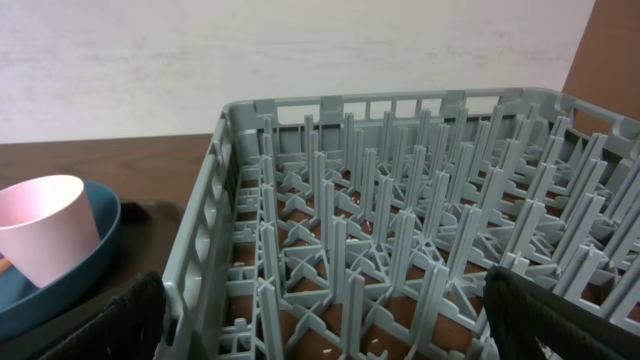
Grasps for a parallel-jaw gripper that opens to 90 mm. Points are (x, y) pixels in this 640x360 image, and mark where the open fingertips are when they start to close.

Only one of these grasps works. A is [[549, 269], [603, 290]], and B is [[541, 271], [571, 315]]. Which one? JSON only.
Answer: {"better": "A", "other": "misses"}

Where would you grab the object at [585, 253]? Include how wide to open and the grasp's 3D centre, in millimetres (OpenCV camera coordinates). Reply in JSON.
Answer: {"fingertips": [[548, 263], [605, 290]], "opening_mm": 38, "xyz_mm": [210, 80, 262]}

